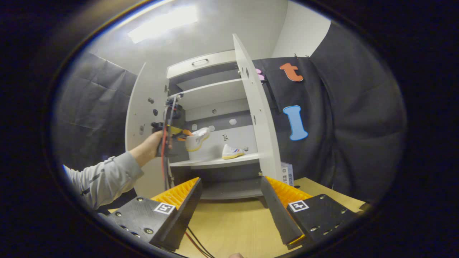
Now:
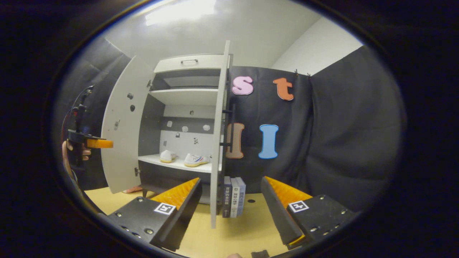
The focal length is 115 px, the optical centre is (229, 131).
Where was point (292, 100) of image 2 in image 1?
[303, 80]
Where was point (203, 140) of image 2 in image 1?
[232, 135]
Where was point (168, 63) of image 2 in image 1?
[179, 68]
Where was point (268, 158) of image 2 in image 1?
[300, 139]
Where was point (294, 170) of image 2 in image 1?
[327, 146]
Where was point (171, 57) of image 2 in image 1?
[180, 63]
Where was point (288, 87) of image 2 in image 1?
[295, 70]
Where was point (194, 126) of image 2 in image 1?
[220, 123]
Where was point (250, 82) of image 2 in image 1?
[260, 73]
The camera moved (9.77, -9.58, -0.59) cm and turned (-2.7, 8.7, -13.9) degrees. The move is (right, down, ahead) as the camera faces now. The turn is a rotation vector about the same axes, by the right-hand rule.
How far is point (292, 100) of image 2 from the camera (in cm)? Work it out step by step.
Match in image 1: (303, 80)
Lens distortion: too large to triangulate
Estimated depth ≈ 91.6 cm
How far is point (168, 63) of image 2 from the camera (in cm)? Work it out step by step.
Match in image 1: (179, 68)
Lens distortion: too large to triangulate
Estimated depth ≈ 56.7 cm
